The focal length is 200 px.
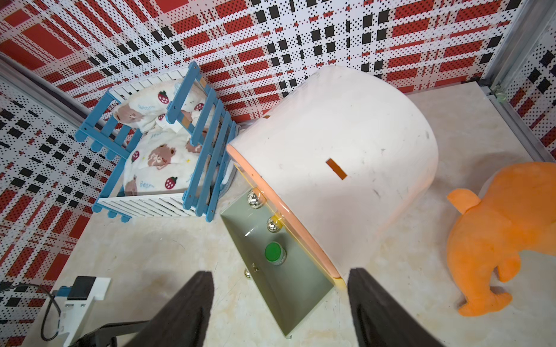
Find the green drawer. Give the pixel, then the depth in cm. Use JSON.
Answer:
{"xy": [299, 292], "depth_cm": 36.0}

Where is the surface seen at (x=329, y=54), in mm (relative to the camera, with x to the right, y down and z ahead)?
(127, -275, 491)

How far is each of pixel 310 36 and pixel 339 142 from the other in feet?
1.235

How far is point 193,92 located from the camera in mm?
470

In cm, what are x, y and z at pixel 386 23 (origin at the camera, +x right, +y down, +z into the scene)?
(23.2, -30.0, 42.4)

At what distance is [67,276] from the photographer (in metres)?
0.543

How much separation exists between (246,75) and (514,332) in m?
0.670

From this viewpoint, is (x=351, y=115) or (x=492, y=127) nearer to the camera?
(x=351, y=115)

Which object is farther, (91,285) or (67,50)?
(67,50)

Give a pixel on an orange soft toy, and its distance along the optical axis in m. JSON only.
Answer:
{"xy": [514, 228], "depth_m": 0.260}

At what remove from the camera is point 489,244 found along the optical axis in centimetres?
26.7

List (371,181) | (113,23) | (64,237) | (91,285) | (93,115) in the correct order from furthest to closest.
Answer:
(64,237) > (93,115) > (113,23) > (91,285) > (371,181)

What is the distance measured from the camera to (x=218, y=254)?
0.445 m

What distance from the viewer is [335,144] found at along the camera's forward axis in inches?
7.75

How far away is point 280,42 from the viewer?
476 mm

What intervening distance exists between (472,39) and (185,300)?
0.654 metres

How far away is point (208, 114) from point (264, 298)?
40.6cm

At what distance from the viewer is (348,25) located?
0.436 metres

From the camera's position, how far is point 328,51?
0.484 m
